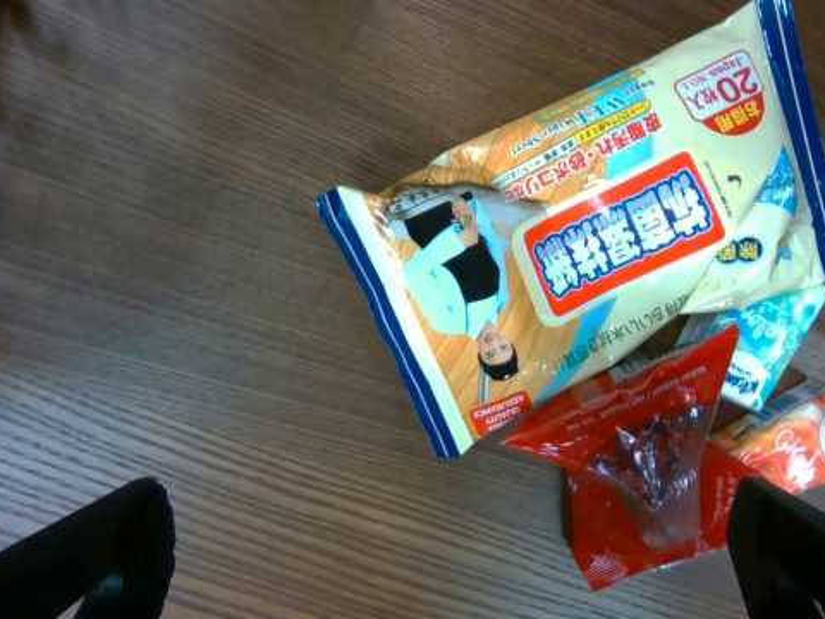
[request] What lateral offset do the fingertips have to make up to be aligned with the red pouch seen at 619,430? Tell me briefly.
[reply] 7 cm right, approximately.
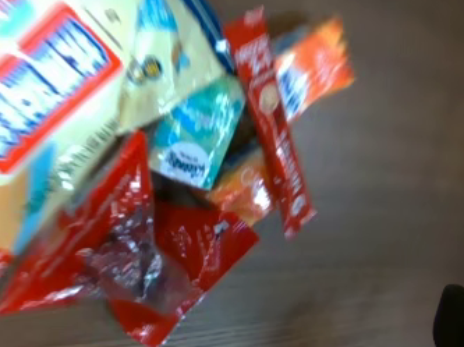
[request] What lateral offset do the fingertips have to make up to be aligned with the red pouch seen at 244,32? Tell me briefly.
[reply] 2 cm right, approximately.
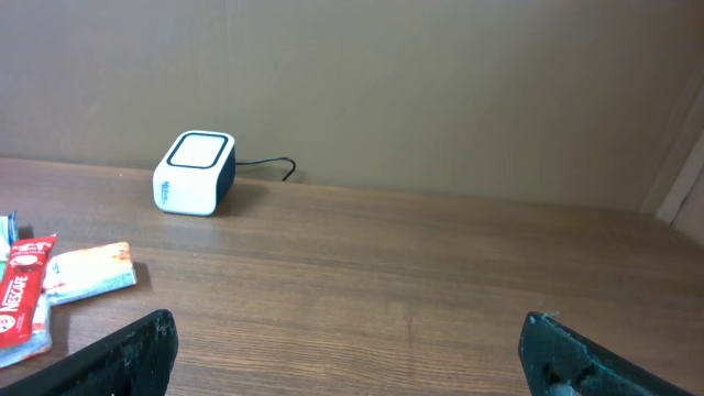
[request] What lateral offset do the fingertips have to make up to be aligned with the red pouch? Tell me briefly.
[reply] 28 cm left, approximately.
